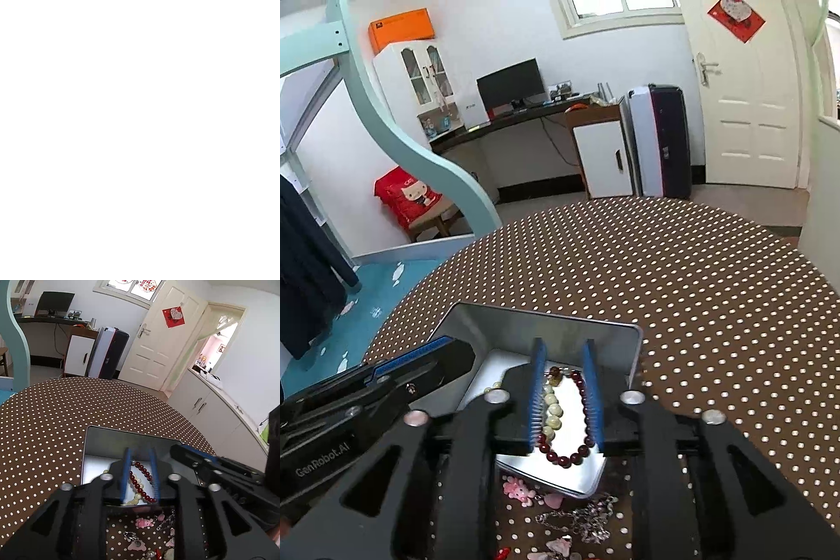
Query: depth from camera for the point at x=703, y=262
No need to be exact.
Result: 0.25 m
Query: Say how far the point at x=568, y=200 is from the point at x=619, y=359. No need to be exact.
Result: 2.07 m
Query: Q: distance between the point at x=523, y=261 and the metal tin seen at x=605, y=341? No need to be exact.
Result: 0.20 m
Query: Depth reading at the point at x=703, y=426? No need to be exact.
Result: 0.06 m
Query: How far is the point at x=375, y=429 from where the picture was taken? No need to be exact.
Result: 0.06 m
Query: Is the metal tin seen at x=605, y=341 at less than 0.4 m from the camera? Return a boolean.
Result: true
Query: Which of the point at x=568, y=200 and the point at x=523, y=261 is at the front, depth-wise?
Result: the point at x=523, y=261
